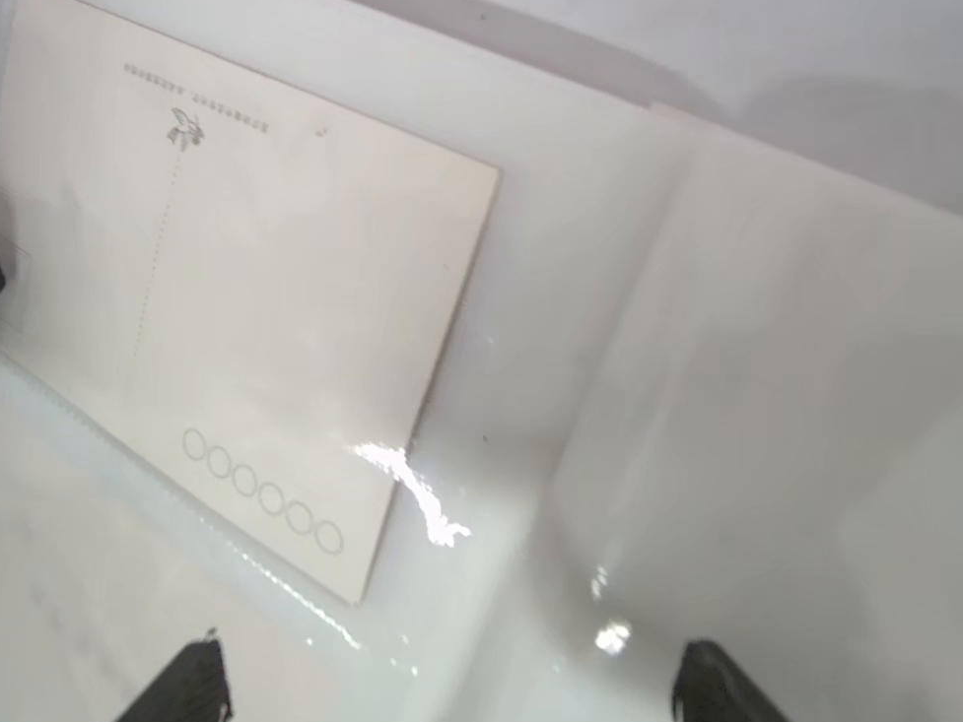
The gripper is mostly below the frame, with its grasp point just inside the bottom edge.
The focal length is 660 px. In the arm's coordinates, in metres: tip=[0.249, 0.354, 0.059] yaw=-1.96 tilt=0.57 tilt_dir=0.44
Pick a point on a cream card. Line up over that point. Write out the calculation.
Cream card: at (258, 275)
Spot straight below the gripper: (535, 569)
Offset right in the image ≈ -0.065 m
Offset up in the image ≈ 0.053 m
Image right, in the arm's axes = (cos(yaw), sin(yaw)) = (cos(-1.96), sin(-1.96)) = (-0.379, -0.925)
Image up, in the arm's axes = (-sin(yaw), cos(yaw)) = (0.925, -0.379)
Move = offset right × image right + offset up × image up = -0.065 × (-0.379, -0.925) + 0.053 × (0.925, -0.379) = (0.074, 0.040) m
Target = tip + move = (0.249, 0.354) + (0.074, 0.040) = (0.323, 0.394) m
Length of the move = √(0.074² + 0.040²) = 0.084 m
Lined up before the move (within 0.02 m)? 0.084 ≥ 0.02, so no
